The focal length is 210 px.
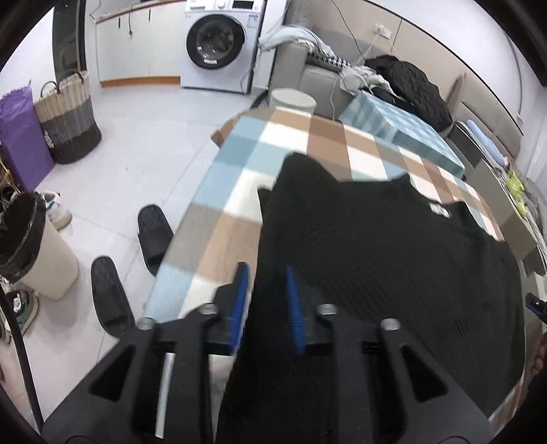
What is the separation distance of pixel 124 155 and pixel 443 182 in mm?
1524

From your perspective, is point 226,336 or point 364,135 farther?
point 364,135

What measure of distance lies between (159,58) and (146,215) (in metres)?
2.05

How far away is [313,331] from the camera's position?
6.8cm

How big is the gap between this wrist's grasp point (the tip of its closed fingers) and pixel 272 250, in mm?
27

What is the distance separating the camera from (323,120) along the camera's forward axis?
408 millimetres

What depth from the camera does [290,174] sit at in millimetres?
213

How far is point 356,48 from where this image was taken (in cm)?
147.3

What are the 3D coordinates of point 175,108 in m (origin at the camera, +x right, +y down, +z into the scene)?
(-0.771, -0.907, 1.502)

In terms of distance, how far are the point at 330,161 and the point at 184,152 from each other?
1.06m

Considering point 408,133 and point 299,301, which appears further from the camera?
point 408,133

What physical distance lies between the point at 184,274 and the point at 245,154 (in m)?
0.18

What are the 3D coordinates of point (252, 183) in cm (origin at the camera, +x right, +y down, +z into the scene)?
(-1.7, -3.8, 24.9)

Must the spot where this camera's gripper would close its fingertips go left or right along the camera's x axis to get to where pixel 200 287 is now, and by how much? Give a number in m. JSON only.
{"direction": "left", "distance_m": 0.055}

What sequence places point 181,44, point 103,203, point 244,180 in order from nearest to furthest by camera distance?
point 244,180 < point 103,203 < point 181,44

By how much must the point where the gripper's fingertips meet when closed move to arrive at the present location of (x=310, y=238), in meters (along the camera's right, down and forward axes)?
(0.038, -0.015, 0.044)

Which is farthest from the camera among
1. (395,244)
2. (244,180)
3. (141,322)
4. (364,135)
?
(364,135)

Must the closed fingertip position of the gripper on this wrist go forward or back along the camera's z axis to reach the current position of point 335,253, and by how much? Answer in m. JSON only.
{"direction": "forward", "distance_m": 0.039}

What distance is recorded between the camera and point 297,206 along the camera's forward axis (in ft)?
0.62

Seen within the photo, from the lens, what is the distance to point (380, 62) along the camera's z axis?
1.32 meters

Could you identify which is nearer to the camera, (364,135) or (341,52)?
(364,135)

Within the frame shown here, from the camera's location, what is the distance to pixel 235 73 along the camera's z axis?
1664mm

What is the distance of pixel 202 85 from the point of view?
176.8 cm

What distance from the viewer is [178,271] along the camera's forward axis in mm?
167

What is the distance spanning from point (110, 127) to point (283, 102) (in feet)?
4.55

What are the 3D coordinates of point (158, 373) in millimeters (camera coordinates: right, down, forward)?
(-35, 51, 47)

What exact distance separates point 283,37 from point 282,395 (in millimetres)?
1740
